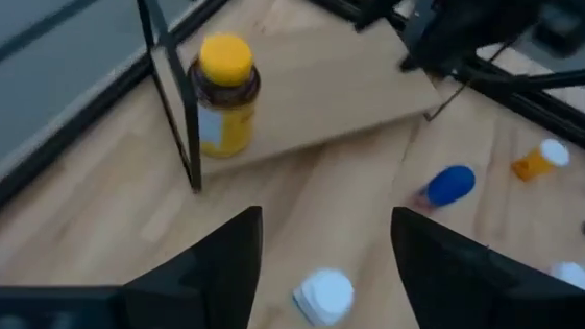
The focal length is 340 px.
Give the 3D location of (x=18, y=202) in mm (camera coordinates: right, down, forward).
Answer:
(-299, 41, 372)

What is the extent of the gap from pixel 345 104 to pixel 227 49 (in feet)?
0.737

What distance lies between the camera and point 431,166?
52.0 cm

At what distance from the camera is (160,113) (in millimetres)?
462

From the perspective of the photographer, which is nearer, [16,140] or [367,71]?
[367,71]

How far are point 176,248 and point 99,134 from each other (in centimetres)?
17.9

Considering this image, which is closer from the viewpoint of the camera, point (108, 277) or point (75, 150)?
point (108, 277)

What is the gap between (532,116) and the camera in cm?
61.7

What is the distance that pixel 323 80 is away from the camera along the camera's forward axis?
49.3cm

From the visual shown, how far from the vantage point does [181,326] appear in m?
0.049

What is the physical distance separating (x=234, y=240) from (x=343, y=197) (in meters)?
0.393

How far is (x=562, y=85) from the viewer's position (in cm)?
54.9

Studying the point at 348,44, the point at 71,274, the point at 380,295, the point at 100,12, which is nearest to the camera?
the point at 71,274

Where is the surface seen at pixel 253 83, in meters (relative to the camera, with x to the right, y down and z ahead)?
(-0.037, -0.078, 0.325)

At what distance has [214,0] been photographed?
1.873ft

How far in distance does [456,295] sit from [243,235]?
0.161 feet

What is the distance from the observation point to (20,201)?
0.373 meters

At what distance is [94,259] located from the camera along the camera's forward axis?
1.189ft

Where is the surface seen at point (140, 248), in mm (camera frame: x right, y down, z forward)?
(-169, 93, 377)

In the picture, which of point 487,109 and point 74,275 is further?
point 487,109

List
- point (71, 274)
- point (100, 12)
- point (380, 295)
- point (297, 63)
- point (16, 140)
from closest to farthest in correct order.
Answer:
point (71, 274) → point (380, 295) → point (297, 63) → point (16, 140) → point (100, 12)

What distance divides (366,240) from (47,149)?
0.399 m

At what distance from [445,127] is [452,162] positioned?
6.8cm
